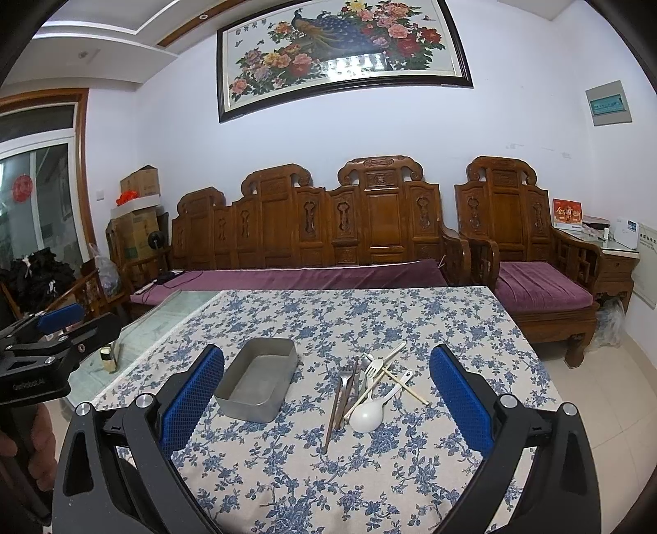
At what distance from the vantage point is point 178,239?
1.901 meters

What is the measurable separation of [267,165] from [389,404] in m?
1.642

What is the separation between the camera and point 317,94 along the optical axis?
134.3cm

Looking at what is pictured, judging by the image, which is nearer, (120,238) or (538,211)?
(538,211)

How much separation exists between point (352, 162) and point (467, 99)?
2.950ft

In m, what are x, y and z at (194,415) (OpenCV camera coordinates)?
(-0.052, 0.054, 0.078)

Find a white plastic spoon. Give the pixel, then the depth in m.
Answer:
(368, 414), 0.373 m

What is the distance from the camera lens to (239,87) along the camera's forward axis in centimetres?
141.9

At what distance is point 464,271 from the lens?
0.861 metres

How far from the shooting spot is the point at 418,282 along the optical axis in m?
1.159

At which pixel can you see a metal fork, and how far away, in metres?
(344, 380), 0.474 metres

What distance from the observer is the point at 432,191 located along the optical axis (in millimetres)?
1353

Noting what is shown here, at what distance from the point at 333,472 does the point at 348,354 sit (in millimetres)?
301

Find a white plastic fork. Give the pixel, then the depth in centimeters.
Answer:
(373, 372), 49.6 centimeters

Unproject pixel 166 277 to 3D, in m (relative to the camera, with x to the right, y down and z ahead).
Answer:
(-1.260, 0.004, 1.707)

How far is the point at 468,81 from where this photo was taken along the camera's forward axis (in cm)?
105.4

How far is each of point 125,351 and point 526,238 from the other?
6.779 feet

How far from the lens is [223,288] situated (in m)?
1.406

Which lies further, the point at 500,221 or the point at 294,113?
the point at 294,113
